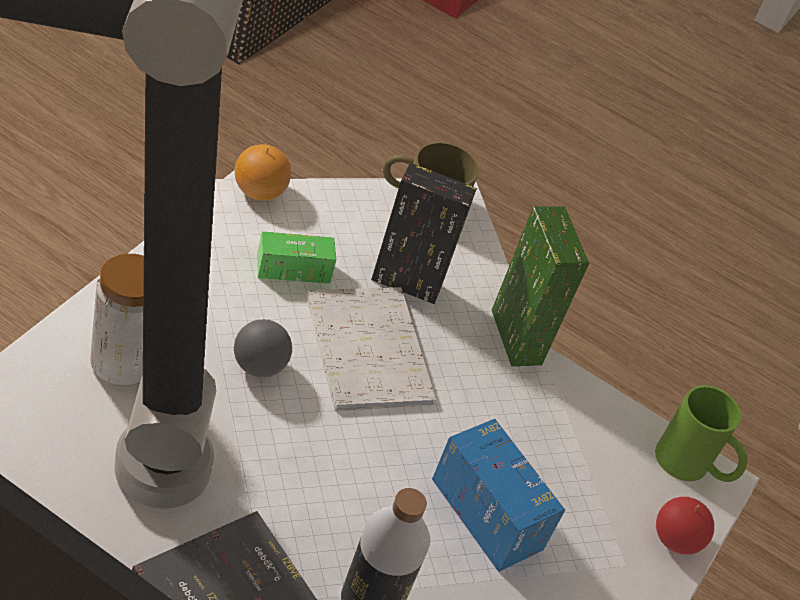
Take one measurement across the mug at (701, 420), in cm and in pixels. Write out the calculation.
True span ≈ 11.2 cm
Endpoints: (701, 385), (701, 478)
Span in the image = 478 - 385 = 93 px
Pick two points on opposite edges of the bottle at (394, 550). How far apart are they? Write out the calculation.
True span ≈ 6.2 cm
Endpoints: (360, 538), (422, 560)
Span in the image = √((422 - 360)² + (560 - 538)²) = 66 px
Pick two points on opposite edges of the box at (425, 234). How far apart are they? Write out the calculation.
True span ≈ 8.5 cm
Endpoints: (389, 221), (456, 245)
Span in the image = √((456 - 389)² + (245 - 221)²) = 71 px
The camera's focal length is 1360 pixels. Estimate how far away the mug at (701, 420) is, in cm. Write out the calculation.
Depth = focal length × true span / span in the image = 1360 × 11.2 / 93 = 163.8 cm
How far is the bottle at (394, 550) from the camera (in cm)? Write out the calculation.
Depth = focal length × true span / span in the image = 1360 × 6.2 / 66 = 127.8 cm
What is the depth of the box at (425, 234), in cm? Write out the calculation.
Depth = focal length × true span / span in the image = 1360 × 8.5 / 71 = 162.8 cm
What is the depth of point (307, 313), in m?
1.646
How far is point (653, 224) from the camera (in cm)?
334.5
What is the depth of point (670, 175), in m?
3.491
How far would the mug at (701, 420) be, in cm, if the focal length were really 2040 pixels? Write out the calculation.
Depth = focal length × true span / span in the image = 2040 × 11.2 / 93 = 245.7 cm
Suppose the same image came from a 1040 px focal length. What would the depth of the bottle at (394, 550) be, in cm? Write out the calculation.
Depth = focal length × true span / span in the image = 1040 × 6.2 / 66 = 97.7 cm
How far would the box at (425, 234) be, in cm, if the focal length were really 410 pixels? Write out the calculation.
Depth = focal length × true span / span in the image = 410 × 8.5 / 71 = 49.1 cm
